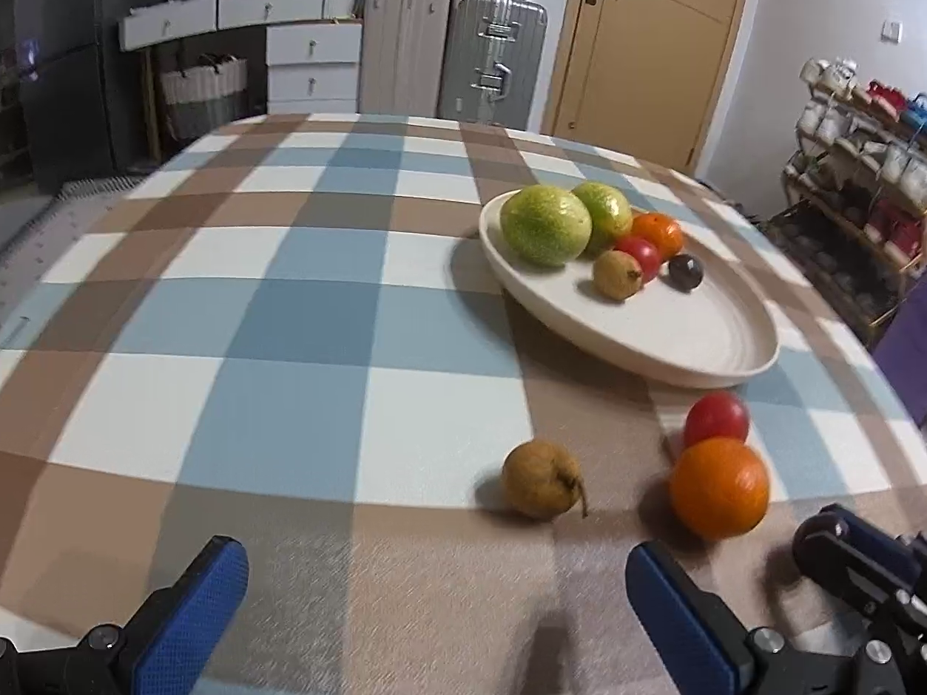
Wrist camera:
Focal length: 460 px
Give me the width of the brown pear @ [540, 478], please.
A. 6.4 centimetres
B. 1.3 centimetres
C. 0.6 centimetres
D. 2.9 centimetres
D. 2.9 centimetres
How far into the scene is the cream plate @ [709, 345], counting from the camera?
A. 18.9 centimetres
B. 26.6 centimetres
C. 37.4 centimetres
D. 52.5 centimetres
B. 26.6 centimetres
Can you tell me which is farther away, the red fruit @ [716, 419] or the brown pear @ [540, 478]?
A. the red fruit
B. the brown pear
A. the red fruit
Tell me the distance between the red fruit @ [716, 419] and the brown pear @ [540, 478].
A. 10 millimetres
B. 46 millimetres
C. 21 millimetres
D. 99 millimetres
D. 99 millimetres
